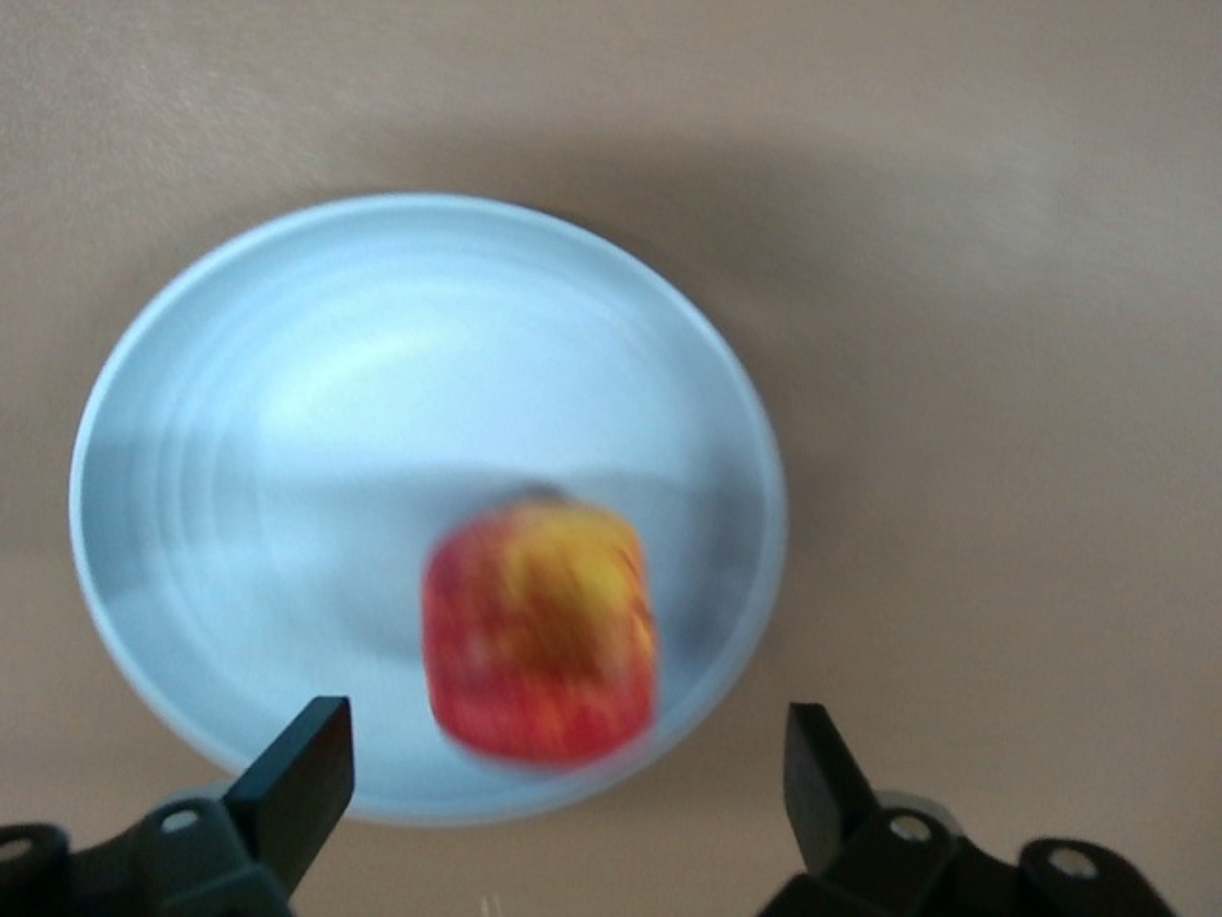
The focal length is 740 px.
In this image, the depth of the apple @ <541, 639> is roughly 22.1 cm.
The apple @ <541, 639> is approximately 7.3 cm in width.
